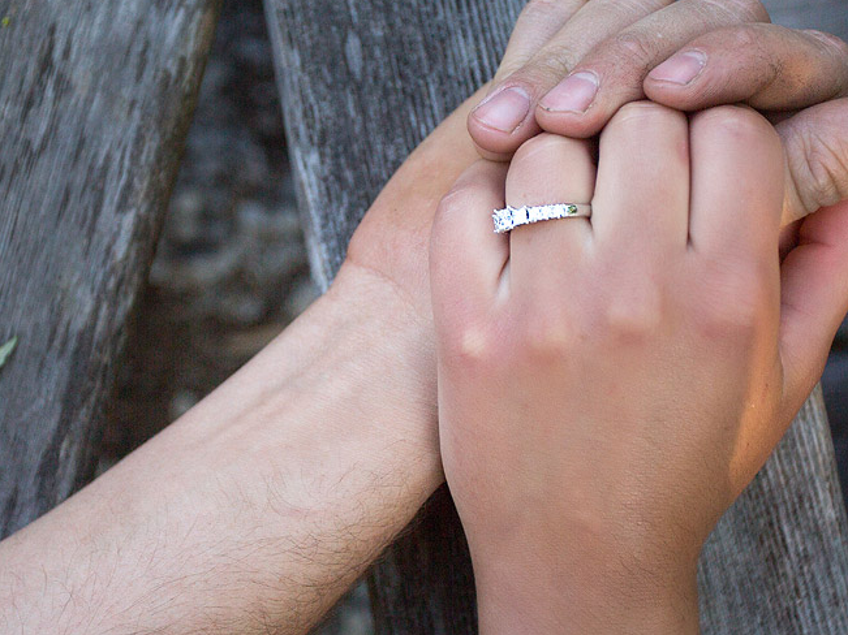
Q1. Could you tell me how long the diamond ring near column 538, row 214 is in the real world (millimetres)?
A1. 20 millimetres.

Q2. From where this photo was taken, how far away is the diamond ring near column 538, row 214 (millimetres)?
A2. 216 millimetres.

